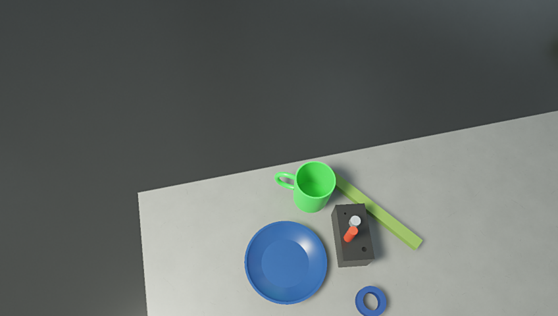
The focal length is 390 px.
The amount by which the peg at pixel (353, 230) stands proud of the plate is 2 inches.
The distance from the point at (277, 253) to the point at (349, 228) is 6 inches.
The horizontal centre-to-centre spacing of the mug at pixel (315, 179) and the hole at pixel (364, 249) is 6 inches.
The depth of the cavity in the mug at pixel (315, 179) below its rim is 3 inches.
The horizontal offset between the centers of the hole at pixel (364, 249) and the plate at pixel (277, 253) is 6 inches.
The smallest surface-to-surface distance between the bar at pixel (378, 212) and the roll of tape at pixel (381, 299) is 4 inches.
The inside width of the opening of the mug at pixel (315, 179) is 3 inches.
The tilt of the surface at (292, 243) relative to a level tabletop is 2 degrees.
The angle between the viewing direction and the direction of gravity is 27 degrees.
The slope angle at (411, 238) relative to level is 1 degree.
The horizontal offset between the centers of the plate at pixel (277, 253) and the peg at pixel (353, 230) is 5 inches.
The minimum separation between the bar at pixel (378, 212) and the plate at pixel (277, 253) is 4 inches.
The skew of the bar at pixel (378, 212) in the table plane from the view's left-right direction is 42 degrees.
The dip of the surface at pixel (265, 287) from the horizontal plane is 31 degrees.
